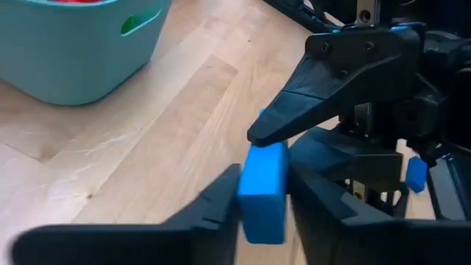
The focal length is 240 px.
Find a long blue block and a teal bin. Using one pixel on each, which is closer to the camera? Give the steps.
Long blue block: at (262, 183), depth: about 8.2 cm
Teal bin: at (76, 46), depth: about 16.9 cm
Comparison: 8.2 < 16.9
Answer: long blue block
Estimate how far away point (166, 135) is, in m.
0.25
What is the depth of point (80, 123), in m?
0.22
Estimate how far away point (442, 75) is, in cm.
12.2
